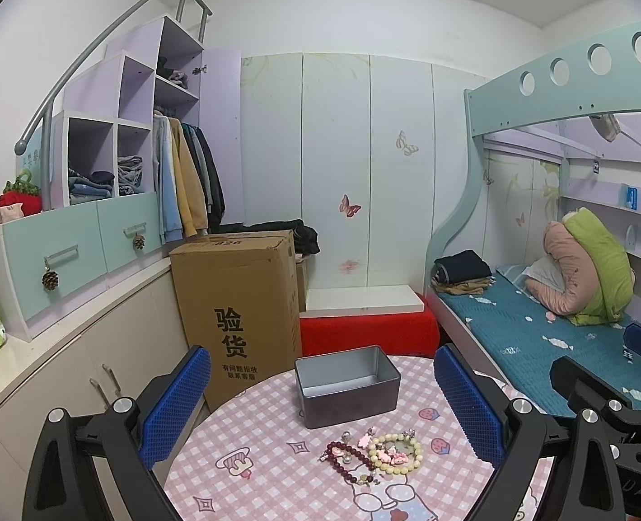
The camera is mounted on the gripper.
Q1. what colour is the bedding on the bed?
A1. the bedding is teal blue.

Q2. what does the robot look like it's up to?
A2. probably putting beaded bracelets into a tin

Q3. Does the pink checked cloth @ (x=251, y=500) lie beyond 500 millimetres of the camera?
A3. No

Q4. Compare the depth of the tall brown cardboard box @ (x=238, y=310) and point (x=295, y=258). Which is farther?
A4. point (x=295, y=258)

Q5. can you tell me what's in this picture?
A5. it's a kid-style bedroom with a bunk bed, shelves of clothes and a big cardboard box, and in front there's a round table holding a grey tin and some beaded bracelets between robot grippers.

